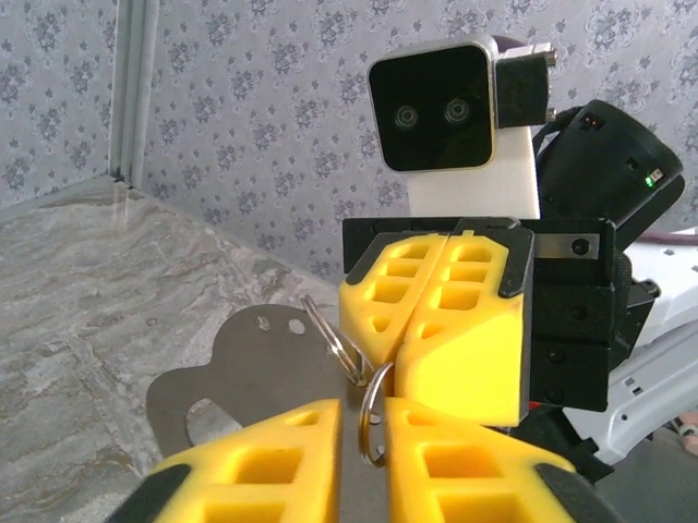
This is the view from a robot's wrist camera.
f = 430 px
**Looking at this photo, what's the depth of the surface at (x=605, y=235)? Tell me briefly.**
Estimated at 15 cm.

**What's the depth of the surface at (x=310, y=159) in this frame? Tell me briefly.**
Its depth is about 72 cm.

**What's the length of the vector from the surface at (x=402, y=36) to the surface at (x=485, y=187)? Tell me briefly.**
They're about 53 cm apart.

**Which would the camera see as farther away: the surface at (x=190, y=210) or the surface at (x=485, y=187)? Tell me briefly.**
The more distant is the surface at (x=190, y=210).

